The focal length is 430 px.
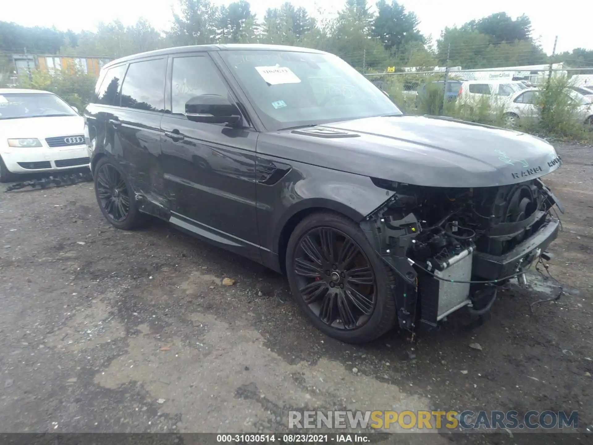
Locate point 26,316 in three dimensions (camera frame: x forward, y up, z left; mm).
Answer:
(3277, -721, 2072)

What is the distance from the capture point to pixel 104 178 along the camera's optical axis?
197 inches

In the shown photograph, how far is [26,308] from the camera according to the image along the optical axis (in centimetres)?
340

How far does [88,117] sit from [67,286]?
7.38 feet

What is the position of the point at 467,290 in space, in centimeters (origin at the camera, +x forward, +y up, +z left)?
(259, -41, -104)

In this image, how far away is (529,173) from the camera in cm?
251

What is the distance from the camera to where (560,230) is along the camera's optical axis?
12.0ft

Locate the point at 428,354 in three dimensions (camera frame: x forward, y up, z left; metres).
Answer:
(2.74, -0.85, -0.85)

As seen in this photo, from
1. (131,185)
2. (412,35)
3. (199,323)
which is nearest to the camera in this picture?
(199,323)

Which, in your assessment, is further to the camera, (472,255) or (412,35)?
(412,35)

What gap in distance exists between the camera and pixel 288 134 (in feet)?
9.62

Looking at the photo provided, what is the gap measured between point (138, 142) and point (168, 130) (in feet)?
1.88

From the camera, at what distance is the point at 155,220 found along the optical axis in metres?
5.33

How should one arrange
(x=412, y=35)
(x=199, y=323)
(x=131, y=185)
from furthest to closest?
(x=412, y=35), (x=131, y=185), (x=199, y=323)

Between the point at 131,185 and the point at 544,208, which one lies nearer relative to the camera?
the point at 544,208

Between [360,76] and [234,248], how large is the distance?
2.14 metres

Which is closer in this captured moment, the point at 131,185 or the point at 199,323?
the point at 199,323

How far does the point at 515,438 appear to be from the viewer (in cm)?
212

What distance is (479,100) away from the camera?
11.0 meters

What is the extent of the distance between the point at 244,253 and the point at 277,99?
4.00ft

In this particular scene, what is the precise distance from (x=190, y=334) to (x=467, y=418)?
5.98 ft

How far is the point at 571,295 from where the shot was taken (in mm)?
3363

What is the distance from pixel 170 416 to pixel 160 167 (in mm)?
2324
